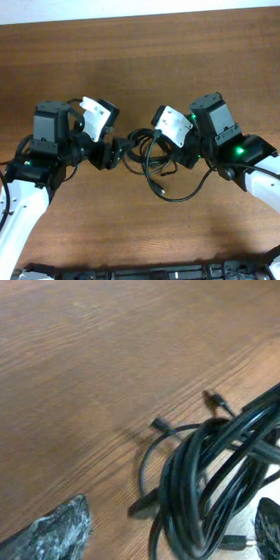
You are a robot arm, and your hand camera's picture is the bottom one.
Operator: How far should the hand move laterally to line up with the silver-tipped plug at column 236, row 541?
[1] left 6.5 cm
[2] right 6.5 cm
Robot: 2
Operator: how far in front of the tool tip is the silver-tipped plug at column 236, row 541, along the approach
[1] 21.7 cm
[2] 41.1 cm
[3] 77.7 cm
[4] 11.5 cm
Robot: 4
